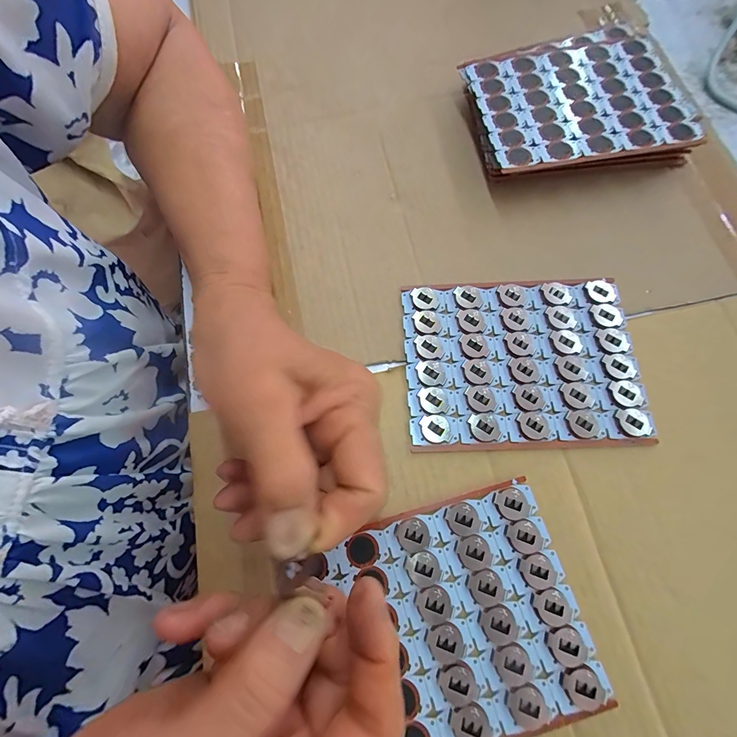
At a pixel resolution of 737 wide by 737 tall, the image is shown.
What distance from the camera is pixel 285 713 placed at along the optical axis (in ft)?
0.454

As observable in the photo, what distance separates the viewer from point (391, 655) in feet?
0.432

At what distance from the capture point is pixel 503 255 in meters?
0.270

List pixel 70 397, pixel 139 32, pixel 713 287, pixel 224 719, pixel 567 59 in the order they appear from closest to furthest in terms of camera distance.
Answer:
1. pixel 224 719
2. pixel 70 397
3. pixel 139 32
4. pixel 713 287
5. pixel 567 59

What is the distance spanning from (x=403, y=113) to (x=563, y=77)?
0.127 m

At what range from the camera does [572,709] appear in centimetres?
18.2

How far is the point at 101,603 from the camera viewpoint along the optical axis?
0.201 m

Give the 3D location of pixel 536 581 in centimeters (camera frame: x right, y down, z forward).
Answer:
(9.1, 11.6, 19.9)

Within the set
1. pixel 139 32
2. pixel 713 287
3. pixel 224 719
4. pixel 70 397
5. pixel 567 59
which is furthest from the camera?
pixel 567 59

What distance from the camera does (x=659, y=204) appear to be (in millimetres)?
285

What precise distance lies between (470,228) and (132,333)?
245 millimetres

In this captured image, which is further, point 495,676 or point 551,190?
point 551,190

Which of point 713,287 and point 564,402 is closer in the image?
point 564,402

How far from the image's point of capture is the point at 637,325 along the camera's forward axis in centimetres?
25.3

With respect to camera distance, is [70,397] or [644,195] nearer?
[70,397]

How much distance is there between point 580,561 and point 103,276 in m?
0.330

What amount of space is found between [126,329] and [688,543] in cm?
36.0

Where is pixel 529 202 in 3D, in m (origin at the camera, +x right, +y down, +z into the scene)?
(0.120, -0.124, 0.273)

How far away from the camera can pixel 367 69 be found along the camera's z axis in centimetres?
33.0

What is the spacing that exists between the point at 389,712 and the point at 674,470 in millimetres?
214

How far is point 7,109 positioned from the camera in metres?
0.188

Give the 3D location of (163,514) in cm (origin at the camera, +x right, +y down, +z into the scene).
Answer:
(-13.3, 9.5, 23.7)

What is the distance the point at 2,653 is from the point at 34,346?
0.443ft
